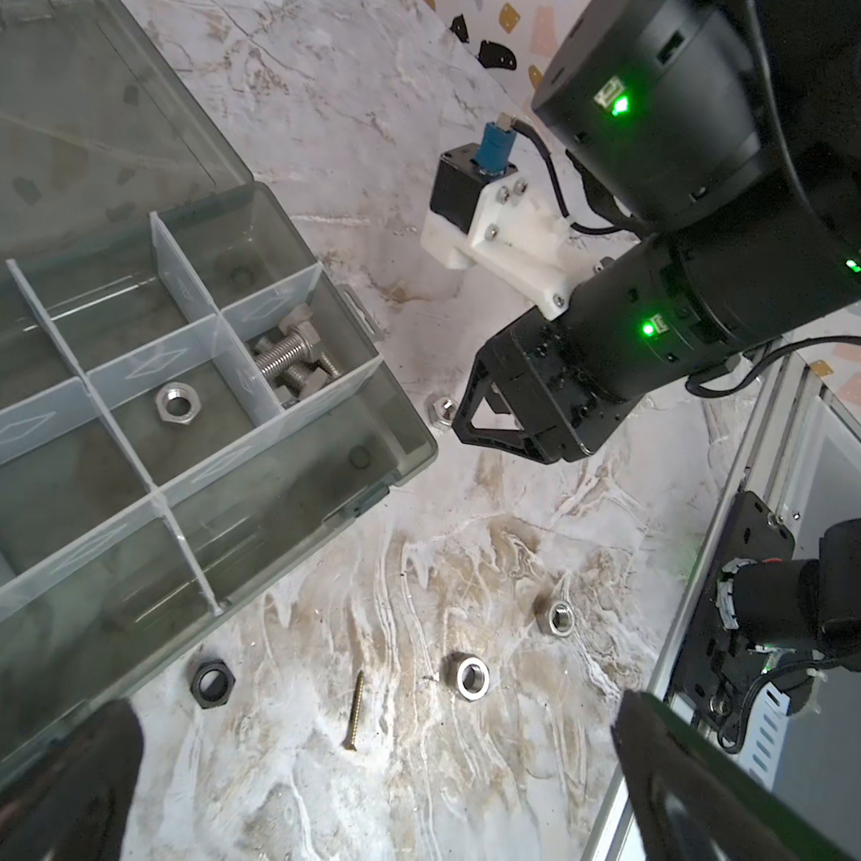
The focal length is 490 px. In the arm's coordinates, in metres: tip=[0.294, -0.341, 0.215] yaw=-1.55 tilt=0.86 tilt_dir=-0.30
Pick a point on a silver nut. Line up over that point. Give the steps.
Silver nut: pixel (177, 399)
Where the gripper would land: (253, 670)
Gap right in the image ≈ -0.058 m
Gap up in the image ≈ 0.145 m
Image right, in the arm's axes = (cos(yaw), sin(yaw)) = (cos(-1.55), sin(-1.55)) = (0.021, -1.000)
Image up, in the arm's axes = (-sin(yaw), cos(yaw)) = (1.000, 0.021)
Move = gap right × image right + gap up × image up = -0.058 × (0.021, -1.000) + 0.145 × (1.000, 0.021) = (0.144, 0.061) m
New position = tip + move = (0.294, -0.341) + (0.144, 0.061) = (0.438, -0.280) m
Length of the move = √(0.144² + 0.061²) = 0.156 m
Already lined up (within 0.02 m)? 0.156 ≥ 0.02, so no
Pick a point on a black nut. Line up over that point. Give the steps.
Black nut: pixel (211, 686)
Where the gripper would land: (253, 670)
Gap right in the image ≈ -0.022 m
Gap up in the image ≈ -0.008 m
Image right, in the arm's axes = (cos(yaw), sin(yaw)) = (cos(-1.55), sin(-1.55)) = (0.021, -1.000)
Image up, in the arm's axes = (-sin(yaw), cos(yaw)) = (1.000, 0.021)
Move = gap right × image right + gap up × image up = -0.022 × (0.021, -1.000) + (-0.008) × (1.000, 0.021) = (-0.008, 0.022) m
New position = tip + move = (0.294, -0.341) + (-0.008, 0.022) = (0.286, -0.319) m
Length of the move = √((-0.008)² + 0.022²) = 0.023 m
Already lined up (within 0.02 m)? 0.023 ≥ 0.02, so no
